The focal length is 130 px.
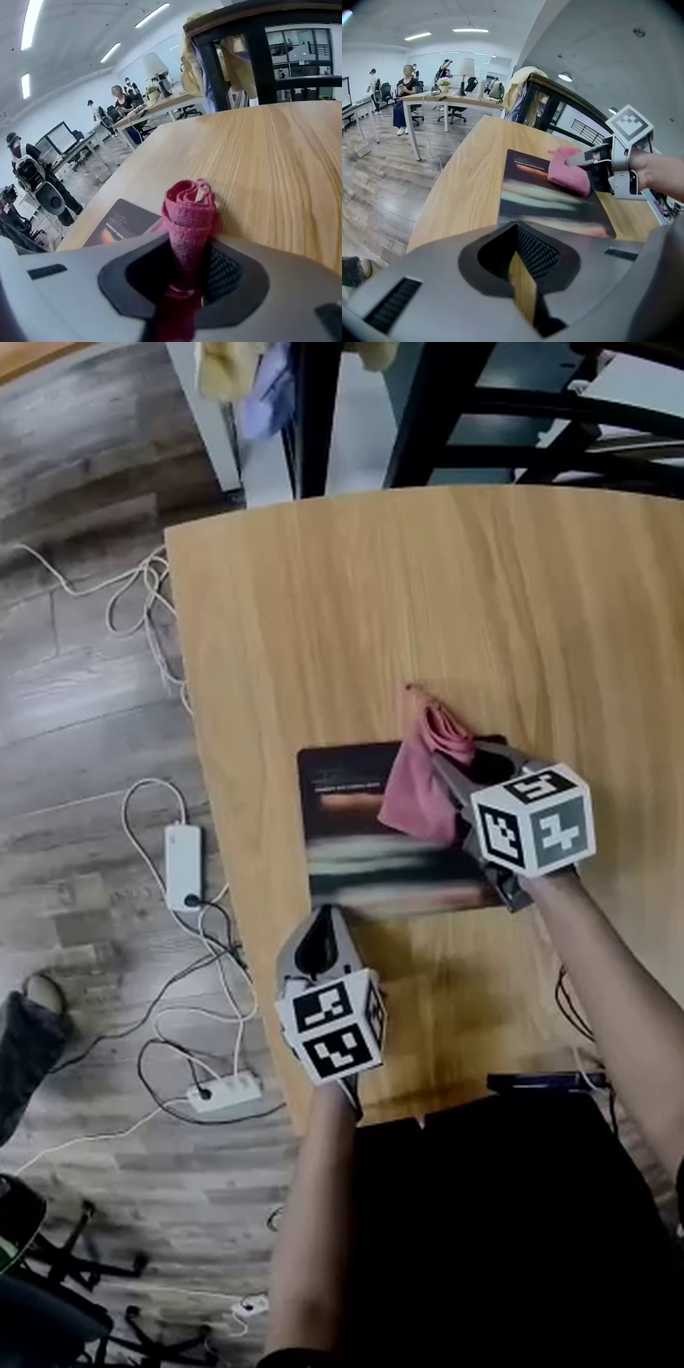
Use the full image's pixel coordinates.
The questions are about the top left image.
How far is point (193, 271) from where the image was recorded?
8.3cm

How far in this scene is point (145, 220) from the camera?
0.524 feet

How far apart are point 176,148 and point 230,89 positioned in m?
0.38

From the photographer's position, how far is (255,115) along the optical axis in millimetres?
218

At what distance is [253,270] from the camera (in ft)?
0.16

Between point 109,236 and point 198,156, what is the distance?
17.9 centimetres

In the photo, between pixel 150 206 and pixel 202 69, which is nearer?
pixel 150 206

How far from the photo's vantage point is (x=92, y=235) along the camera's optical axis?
18.5cm

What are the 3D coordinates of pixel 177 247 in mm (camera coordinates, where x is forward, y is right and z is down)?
(81, 3, 52)

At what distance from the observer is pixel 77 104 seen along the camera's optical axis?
3959mm

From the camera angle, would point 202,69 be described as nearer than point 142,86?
Yes

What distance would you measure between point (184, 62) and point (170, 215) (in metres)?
0.51

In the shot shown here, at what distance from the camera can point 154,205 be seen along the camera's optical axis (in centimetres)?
17.4

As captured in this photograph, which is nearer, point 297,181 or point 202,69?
point 297,181

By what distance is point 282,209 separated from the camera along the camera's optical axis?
3.54 inches

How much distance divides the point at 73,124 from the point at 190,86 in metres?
5.18

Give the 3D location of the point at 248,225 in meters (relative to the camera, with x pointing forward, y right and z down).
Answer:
(0.099, 0.068, 0.049)
